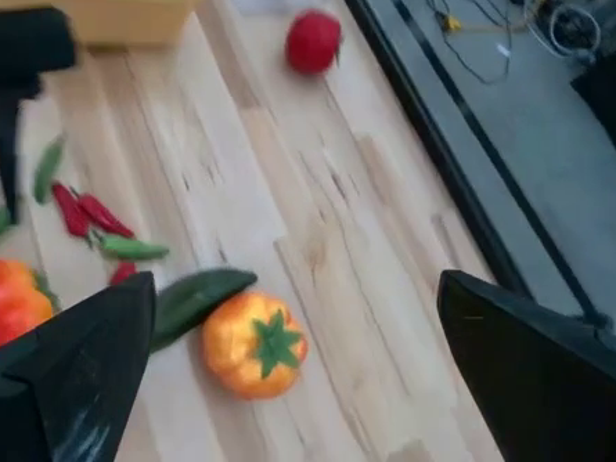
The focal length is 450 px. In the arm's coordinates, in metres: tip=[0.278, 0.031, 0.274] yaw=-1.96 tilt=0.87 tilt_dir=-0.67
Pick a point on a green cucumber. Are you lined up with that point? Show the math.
Green cucumber: pixel (190, 298)
Spot straight below the gripper: (159, 395)
Gap right in the image ~ 0.014 m
Gap up in the image ~ 0.071 m
Image right, in the arm's axes = (cos(yaw), sin(yaw)) = (cos(-1.96), sin(-1.96)) = (-0.379, -0.925)
Image up, in the arm's axes = (-sin(yaw), cos(yaw)) = (0.925, -0.379)
Move = gap right * image right + gap up * image up = 0.014 * (-0.379, -0.925) + 0.071 * (0.925, -0.379) = (0.060, -0.040) m
Target = tip + move = (0.278, 0.031) + (0.060, -0.040) = (0.338, -0.009) m
Distance to move = sqrt(0.060**2 + (-0.040)**2) = 0.072 m
Lined up (within 0.02 m)? 0.072 >= 0.02, so no
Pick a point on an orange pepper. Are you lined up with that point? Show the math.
Orange pepper: pixel (255, 343)
Spot straight below the gripper: (159, 395)
Gap right in the image ~ 0.058 m
Gap up in the image ~ 0.032 m
Image right, in the arm's axes = (cos(yaw), sin(yaw)) = (cos(-1.96), sin(-1.96)) = (-0.379, -0.925)
Image up, in the arm's axes = (-sin(yaw), cos(yaw)) = (0.925, -0.379)
Move = gap right * image right + gap up * image up = 0.058 * (-0.379, -0.925) + 0.032 * (0.925, -0.379) = (0.008, -0.066) m
Target = tip + move = (0.278, 0.031) + (0.008, -0.066) = (0.286, -0.035) m
Distance to move = sqrt(0.008**2 + (-0.066)**2) = 0.066 m
Lined up (within 0.02 m)? 0.066 >= 0.02, so no
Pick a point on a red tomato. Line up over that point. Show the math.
Red tomato: pixel (316, 32)
Spot straight below the gripper: (159, 395)
Gap right in the image ~ 0.123 m
Gap up in the image ~ 0.368 m
Image right, in the arm's axes = (cos(yaw), sin(yaw)) = (cos(-1.96), sin(-1.96)) = (-0.379, -0.925)
Image up, in the arm's axes = (-sin(yaw), cos(yaw)) = (0.925, -0.379)
Move = gap right * image right + gap up * image up = 0.123 * (-0.379, -0.925) + 0.368 * (0.925, -0.379) = (0.294, -0.253) m
Target = tip + move = (0.278, 0.031) + (0.294, -0.253) = (0.572, -0.222) m
Distance to move = sqrt(0.294**2 + (-0.253)**2) = 0.388 m
Lined up already (within 0.02 m)? 0.388 >= 0.02, so no
